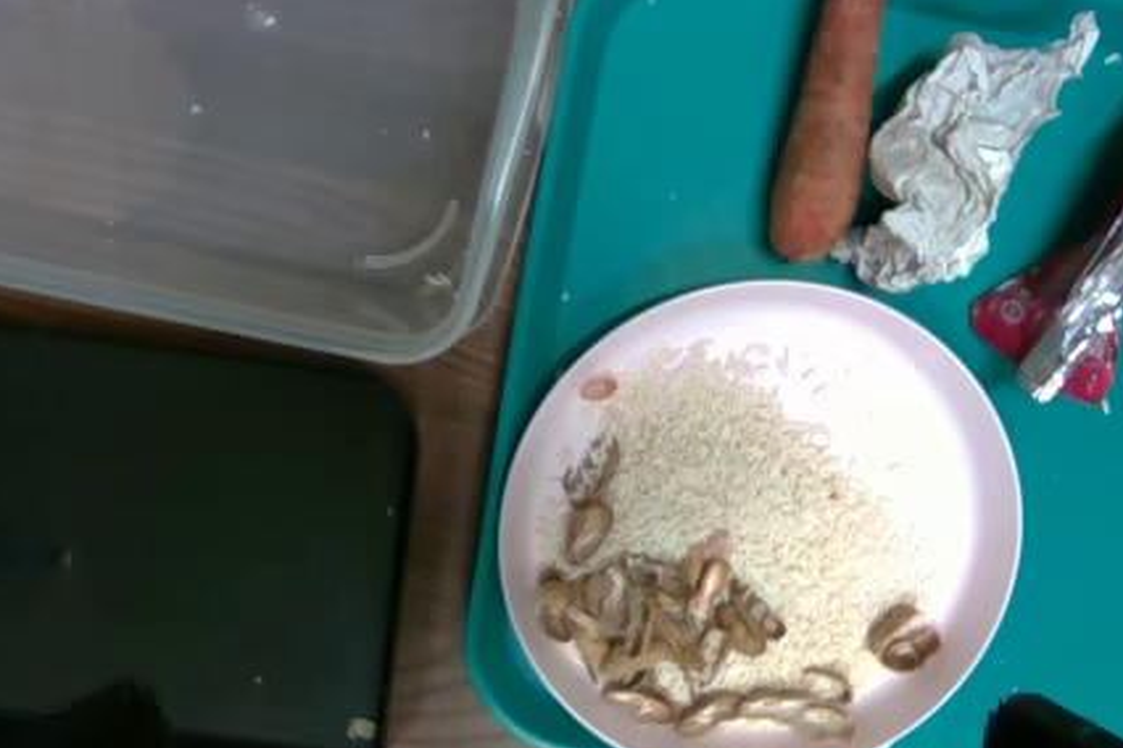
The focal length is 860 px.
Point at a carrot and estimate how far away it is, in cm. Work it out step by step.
Position in the image: (821, 172)
Opposite edges: (802, 95), (872, 111)
Apparent size = sqrt((872 - 802)**2 + (111 - 95)**2) = 72 px
True size ~ 2.2 cm
Distance from the camera = focal length * true size / apparent size = 860 * 2.2 / 72 = 26.3 cm
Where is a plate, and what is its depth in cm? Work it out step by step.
Position in the image: (868, 380)
Opposite edges: (499, 532), (1021, 532)
Apparent size = 1021 - 499 = 522 px
True size ~ 18.7 cm
Distance from the camera = focal length * true size / apparent size = 860 * 18.7 / 522 = 30.8 cm
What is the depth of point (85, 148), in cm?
29.3
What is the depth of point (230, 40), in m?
0.288
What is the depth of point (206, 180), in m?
0.295
